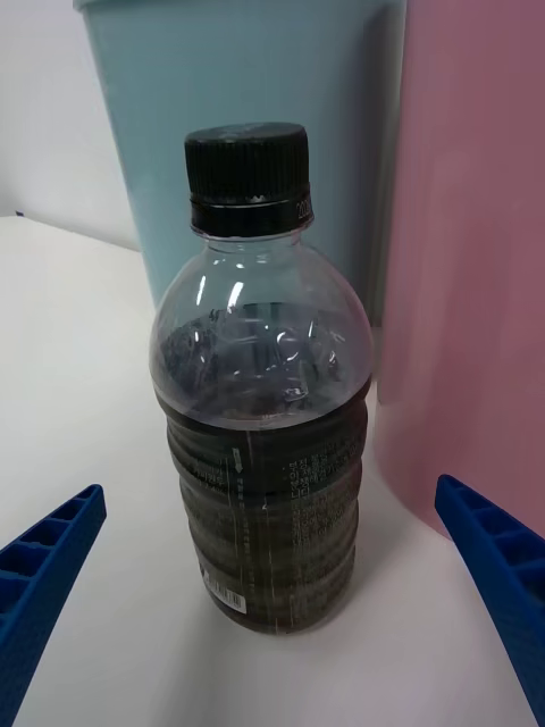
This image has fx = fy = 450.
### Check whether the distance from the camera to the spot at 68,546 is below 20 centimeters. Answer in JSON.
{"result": true}

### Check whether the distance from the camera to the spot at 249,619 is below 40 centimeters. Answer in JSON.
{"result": true}

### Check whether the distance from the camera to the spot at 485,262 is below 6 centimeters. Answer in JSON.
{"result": false}

